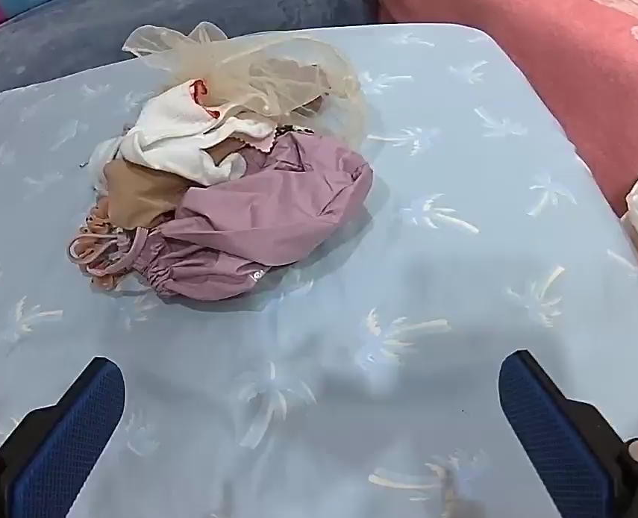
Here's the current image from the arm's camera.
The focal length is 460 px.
Tell me how far into the scene point (274, 498) sits, measured from the camera.
The z-distance from the camera to point (274, 498) is 0.205 m.

Could you tell me how far apart point (28, 345) and point (342, 481) really are?
The real-world distance between point (28, 345) and point (342, 481) is approximately 0.221 m.

camera to point (292, 49) distance pls
Looking through the camera, point (292, 49) is about 0.458 m away.

Which is nearest the camera out of point (164, 294) and point (342, 481)?
In this photo, of point (164, 294) and point (342, 481), the one closer to the camera is point (342, 481).

Depth of point (28, 345) from the viewer?
From the lens, point (28, 345) is about 0.265 m away.

Which is more close to camera, point (534, 169) or point (27, 12)?
Of point (534, 169) and point (27, 12), the shallower in depth is point (534, 169).

dist point (164, 294) to point (274, 498)?
The distance separating point (164, 294) and point (274, 498) is roughly 0.140 m.

If you measured straight from point (27, 12) to point (292, 49) with a ruler, what would you get?
A straight line from point (27, 12) to point (292, 49) would be 0.696 m long.

